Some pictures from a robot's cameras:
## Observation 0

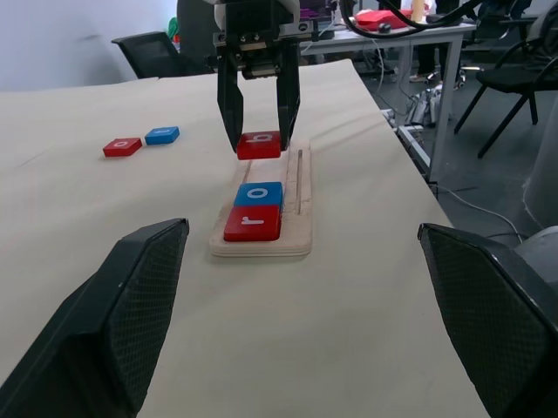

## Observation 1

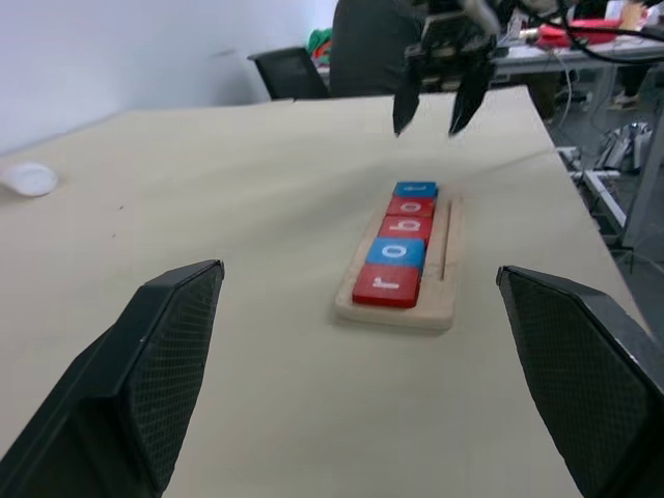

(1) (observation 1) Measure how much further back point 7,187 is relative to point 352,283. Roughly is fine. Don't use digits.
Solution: twenty-seven centimetres
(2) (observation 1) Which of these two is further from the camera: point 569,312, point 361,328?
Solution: point 361,328
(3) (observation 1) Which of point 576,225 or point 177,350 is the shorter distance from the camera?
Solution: point 177,350
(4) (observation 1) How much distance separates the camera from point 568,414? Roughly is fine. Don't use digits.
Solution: seven centimetres
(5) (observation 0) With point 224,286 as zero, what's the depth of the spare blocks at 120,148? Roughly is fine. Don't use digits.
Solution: seventeen centimetres
